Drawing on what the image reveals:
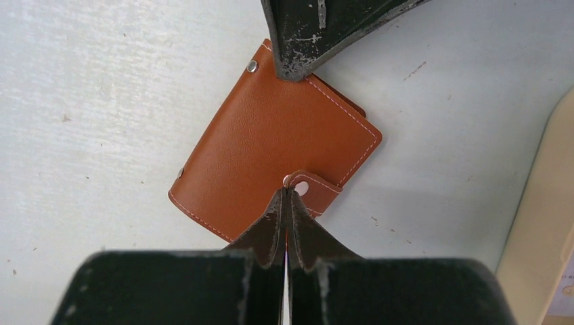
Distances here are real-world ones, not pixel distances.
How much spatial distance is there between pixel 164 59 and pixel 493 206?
8.86 inches

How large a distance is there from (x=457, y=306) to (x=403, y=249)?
18.8 centimetres

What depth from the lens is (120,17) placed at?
152 millimetres

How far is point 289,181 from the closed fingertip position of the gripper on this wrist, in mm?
10

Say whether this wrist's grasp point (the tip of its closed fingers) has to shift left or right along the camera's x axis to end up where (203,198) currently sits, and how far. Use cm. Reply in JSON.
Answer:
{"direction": "left", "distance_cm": 4.7}

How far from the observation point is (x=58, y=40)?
0.506ft

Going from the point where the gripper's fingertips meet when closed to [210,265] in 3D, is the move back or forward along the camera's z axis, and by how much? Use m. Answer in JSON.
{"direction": "back", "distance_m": 0.117}

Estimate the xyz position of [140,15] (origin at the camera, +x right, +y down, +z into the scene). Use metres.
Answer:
(-0.078, -0.077, 0.152)

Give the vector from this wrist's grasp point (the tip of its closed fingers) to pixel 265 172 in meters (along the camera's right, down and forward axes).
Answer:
(-0.012, -0.011, 0.013)

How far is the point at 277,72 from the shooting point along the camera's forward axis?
146mm

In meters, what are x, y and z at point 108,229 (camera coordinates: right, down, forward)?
(-0.118, 0.044, 0.189)

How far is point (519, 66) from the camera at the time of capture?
16.7 centimetres

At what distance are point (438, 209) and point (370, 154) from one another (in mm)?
71

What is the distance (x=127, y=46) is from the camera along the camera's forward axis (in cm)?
15.6

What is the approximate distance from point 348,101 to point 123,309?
154mm

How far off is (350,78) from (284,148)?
2.17 inches

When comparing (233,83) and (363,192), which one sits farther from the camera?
(363,192)

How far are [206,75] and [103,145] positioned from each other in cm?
7.5

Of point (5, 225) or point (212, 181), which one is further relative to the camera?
point (5, 225)

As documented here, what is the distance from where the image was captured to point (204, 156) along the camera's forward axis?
0.160m

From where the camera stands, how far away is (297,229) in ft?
0.303

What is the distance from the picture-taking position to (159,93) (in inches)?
6.47

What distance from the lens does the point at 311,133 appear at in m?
0.158

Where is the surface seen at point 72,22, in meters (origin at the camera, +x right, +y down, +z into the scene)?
(-0.114, -0.074, 0.152)

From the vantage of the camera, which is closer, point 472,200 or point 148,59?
point 148,59
